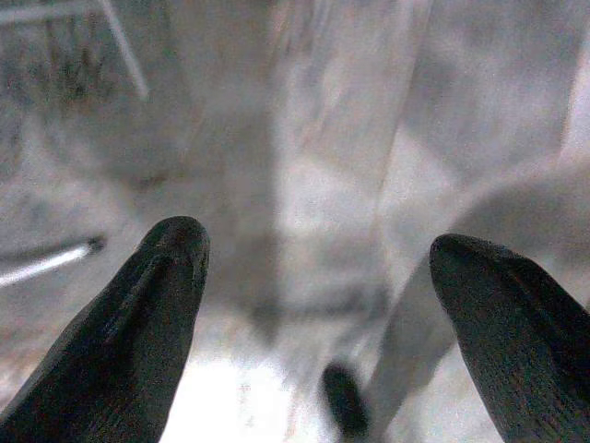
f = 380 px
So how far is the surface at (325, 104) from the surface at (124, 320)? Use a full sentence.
distance from the surface at (325, 104) to the surface at (124, 320) is roughly 74.4 centimetres

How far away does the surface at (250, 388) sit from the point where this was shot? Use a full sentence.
Seen from the camera, the surface at (250, 388) lies at a depth of 64.3 centimetres.

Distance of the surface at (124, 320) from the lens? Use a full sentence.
The distance from the camera to the surface at (124, 320) is 6.0 centimetres.

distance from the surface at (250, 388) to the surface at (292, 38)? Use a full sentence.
The actual distance between the surface at (250, 388) and the surface at (292, 38) is close to 71.1 centimetres.

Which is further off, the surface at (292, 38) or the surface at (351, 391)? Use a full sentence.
When the surface at (292, 38) and the surface at (351, 391) are compared by camera distance, the farther is the surface at (292, 38).

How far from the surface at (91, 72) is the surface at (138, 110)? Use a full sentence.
From the surface at (138, 110) to the surface at (91, 72) it is 15.5 centimetres.

